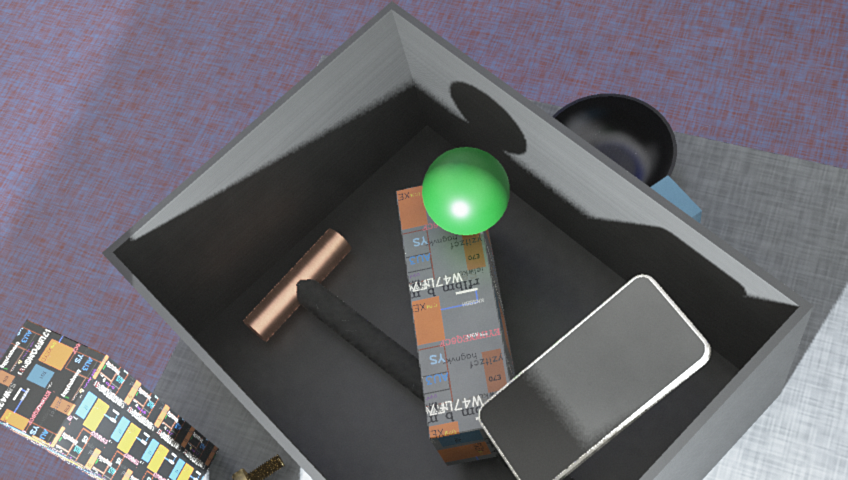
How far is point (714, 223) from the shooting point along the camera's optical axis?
0.891 metres

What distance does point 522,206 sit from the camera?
0.927m

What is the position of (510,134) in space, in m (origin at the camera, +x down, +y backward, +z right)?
(-0.084, -0.838, 0.069)

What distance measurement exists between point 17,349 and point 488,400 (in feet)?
1.053

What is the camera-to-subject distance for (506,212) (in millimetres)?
927

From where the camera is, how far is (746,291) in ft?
2.339

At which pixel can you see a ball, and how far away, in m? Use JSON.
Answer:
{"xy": [465, 191], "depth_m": 0.768}

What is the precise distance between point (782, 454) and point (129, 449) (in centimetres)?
48.3

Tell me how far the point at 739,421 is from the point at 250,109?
4.379ft

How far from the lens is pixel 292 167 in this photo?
874 millimetres

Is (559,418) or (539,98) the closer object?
(559,418)

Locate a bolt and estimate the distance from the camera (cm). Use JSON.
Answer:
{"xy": [261, 470], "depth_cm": 84.4}

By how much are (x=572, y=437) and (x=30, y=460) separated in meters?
1.220

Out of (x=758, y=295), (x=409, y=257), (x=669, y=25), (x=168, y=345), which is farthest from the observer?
(x=669, y=25)

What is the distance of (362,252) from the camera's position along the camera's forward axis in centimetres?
93.4

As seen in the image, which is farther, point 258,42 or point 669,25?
point 258,42

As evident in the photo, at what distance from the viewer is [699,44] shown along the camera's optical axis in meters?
1.808

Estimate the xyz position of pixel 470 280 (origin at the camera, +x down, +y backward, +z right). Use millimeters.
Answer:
(31, -802, 35)

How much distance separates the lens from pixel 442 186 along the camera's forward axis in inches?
30.44
